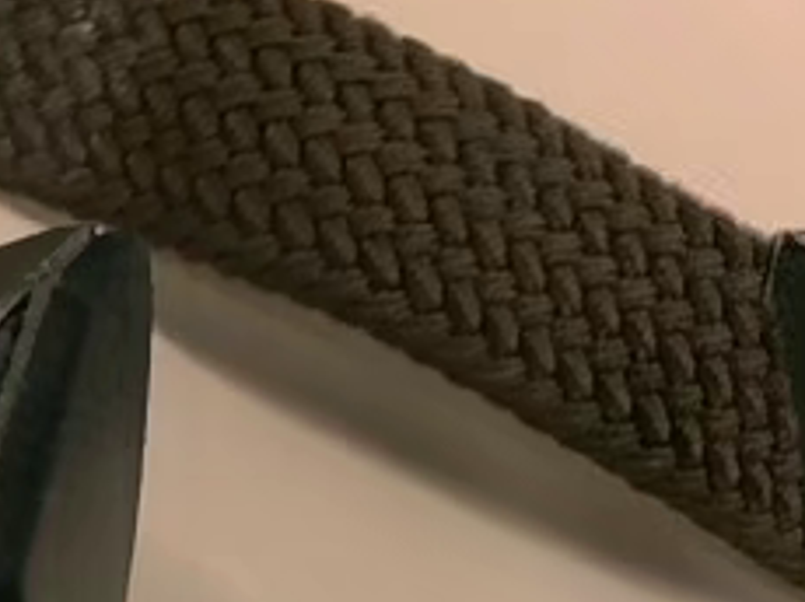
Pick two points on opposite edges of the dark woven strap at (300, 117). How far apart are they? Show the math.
Actual span ≈ 2.9 cm
Opposite edges: (231, 273), (348, 11)
Span in pixels = √((348 − 231)² + (273 − 11)²) = 287 px
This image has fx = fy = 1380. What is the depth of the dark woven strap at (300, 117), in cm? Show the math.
Distance = focal length × actual span / span in pixels = 1380 × 2.9 / 287 = 13.9 cm
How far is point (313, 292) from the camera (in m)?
0.14
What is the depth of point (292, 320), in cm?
14.7
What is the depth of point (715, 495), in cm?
14.1
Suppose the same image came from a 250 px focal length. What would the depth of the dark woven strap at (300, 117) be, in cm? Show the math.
Distance = focal length × actual span / span in pixels = 250 × 2.9 / 287 = 2.5 cm
